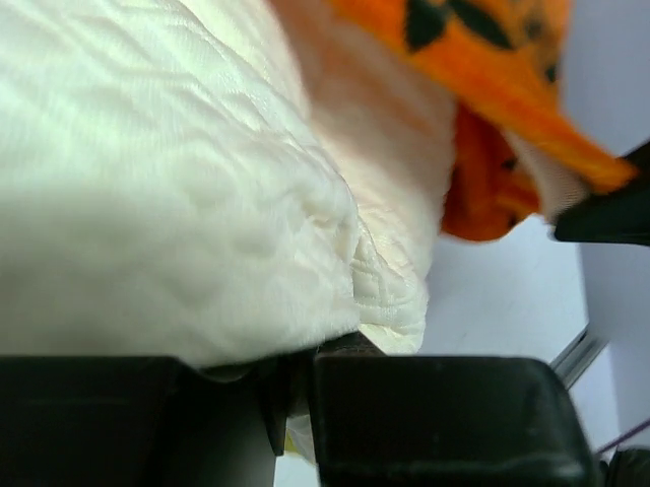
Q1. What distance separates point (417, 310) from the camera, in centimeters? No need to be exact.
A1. Point (417, 310) sits about 18 cm away.

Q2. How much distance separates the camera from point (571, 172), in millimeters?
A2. Point (571, 172) sits about 161 mm away.

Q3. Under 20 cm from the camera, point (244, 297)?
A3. yes

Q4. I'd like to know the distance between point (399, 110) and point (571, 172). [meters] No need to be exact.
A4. My estimate is 0.10 m.

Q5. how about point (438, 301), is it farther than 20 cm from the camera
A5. yes

